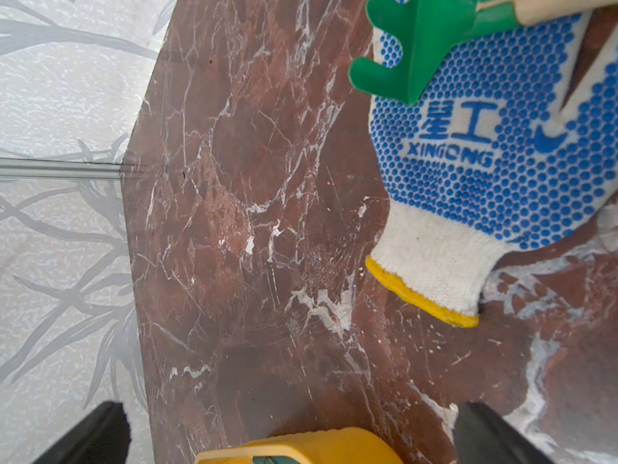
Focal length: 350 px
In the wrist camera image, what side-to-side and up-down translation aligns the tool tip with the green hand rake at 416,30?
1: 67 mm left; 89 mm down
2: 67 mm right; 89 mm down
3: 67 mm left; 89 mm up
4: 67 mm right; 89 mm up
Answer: 4: 67 mm right; 89 mm up
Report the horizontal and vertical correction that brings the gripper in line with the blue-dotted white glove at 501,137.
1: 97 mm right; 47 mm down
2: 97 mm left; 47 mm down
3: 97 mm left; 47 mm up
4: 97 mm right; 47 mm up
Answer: 4: 97 mm right; 47 mm up
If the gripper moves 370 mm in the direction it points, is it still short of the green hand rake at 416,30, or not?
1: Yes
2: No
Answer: 2: No
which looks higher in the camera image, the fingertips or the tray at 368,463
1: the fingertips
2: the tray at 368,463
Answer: 1: the fingertips
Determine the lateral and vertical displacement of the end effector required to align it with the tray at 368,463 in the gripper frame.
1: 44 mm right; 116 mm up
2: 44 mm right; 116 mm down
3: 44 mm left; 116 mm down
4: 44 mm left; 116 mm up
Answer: 2: 44 mm right; 116 mm down
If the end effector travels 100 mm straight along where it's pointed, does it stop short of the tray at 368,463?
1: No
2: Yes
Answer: 1: No
